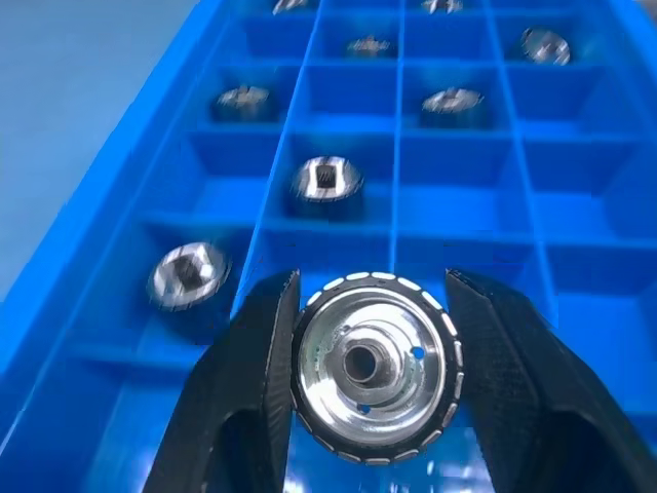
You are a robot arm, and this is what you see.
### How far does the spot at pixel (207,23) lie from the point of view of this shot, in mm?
about 222 mm

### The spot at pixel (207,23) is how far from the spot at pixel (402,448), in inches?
about 9.1 in

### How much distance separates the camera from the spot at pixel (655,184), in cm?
about 15.4 cm

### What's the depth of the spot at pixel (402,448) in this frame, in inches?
about 3.3 in

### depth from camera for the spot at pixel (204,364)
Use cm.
about 6.8 cm

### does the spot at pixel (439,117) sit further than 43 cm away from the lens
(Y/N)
N

